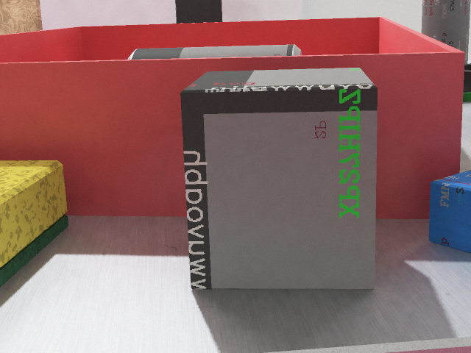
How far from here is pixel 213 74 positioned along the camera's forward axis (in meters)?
0.279

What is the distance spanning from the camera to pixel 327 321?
8.72 inches

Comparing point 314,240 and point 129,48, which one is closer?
point 314,240

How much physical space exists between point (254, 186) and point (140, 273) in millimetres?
62

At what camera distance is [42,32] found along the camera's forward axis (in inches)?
31.84

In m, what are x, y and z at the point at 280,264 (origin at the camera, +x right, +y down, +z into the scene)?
(0.016, 0.031, 0.243)

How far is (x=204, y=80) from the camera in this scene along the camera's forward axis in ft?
0.850

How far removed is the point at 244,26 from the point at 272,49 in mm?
432

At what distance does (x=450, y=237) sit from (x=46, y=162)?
0.582 ft

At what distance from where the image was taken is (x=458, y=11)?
0.779m

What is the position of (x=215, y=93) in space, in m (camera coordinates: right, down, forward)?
(-0.007, -0.028, 0.231)

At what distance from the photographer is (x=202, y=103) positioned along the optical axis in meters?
0.232

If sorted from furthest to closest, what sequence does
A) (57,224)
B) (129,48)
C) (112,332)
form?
(129,48)
(57,224)
(112,332)

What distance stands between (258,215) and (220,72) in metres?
0.075

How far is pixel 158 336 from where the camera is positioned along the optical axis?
215 mm

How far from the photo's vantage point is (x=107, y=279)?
0.857ft

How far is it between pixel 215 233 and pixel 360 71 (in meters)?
0.086

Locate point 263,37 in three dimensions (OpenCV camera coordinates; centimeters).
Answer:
(3.6, -17.9, 89.6)

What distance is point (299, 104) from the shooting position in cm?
22.9

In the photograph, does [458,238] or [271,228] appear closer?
[271,228]

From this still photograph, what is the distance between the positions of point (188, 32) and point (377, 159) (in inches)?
24.93

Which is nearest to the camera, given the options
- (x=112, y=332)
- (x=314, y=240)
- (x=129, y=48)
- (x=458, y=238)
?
(x=112, y=332)
